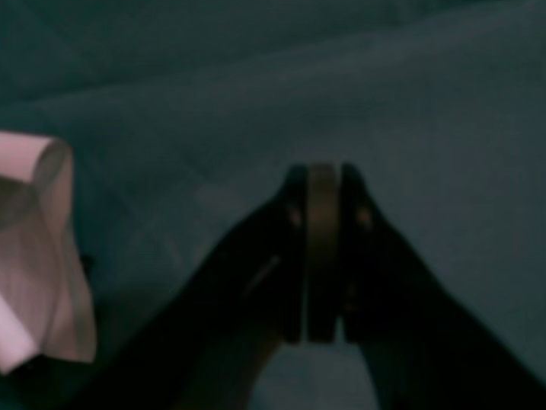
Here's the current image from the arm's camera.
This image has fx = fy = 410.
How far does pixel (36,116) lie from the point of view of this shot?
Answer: Its depth is about 20.7 centimeters.
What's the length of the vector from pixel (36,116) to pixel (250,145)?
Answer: ~10.3 centimeters
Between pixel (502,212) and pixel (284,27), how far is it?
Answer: Around 11.5 centimeters, point to point.
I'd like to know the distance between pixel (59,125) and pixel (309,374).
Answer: About 16.0 centimeters, straight-line.
